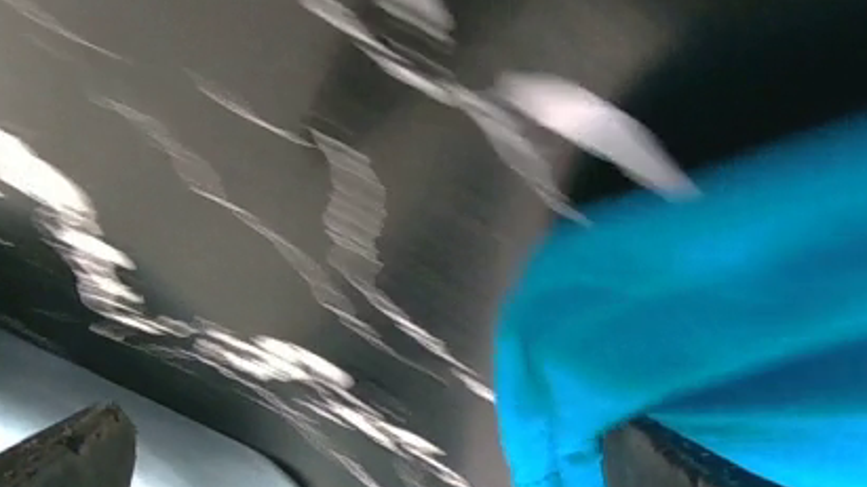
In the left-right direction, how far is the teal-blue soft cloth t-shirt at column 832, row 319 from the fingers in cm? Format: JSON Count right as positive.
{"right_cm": 6.4}

